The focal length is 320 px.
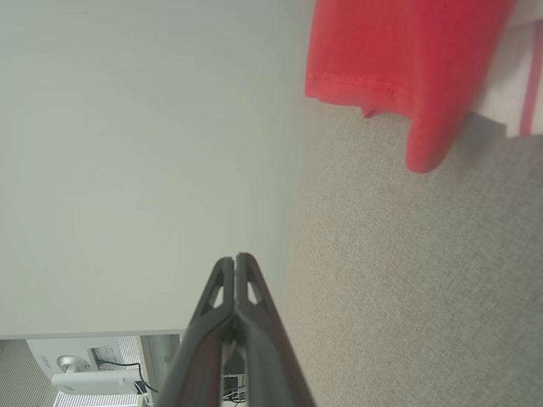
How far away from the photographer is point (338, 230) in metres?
0.301

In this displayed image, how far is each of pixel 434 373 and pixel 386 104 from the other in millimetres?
156

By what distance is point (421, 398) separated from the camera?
19.2 cm

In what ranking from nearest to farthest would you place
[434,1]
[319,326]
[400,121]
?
[434,1] → [400,121] → [319,326]

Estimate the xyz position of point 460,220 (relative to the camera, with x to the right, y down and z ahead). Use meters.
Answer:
(0.095, 0.009, 0.173)

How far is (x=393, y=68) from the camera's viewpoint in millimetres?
185

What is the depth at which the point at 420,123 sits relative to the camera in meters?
0.153

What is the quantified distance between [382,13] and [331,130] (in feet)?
0.482

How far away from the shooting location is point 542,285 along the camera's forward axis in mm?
134

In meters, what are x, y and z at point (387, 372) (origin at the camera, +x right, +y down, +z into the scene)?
(0.081, 0.118, 0.223)

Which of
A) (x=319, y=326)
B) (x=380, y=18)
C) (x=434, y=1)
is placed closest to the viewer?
(x=434, y=1)

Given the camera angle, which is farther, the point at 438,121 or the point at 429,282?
the point at 429,282

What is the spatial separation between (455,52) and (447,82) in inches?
0.43

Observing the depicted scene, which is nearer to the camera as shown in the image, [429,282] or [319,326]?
[429,282]

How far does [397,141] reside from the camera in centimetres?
22.3

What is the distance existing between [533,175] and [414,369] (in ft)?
0.422

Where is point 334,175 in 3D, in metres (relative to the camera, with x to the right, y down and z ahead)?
(0.058, -0.026, 0.317)

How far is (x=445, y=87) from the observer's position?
0.457 ft

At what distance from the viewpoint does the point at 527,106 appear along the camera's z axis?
12.6 centimetres

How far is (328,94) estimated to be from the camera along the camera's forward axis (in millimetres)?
225

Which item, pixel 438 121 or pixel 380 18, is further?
pixel 380 18

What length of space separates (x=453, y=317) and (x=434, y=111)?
106 millimetres
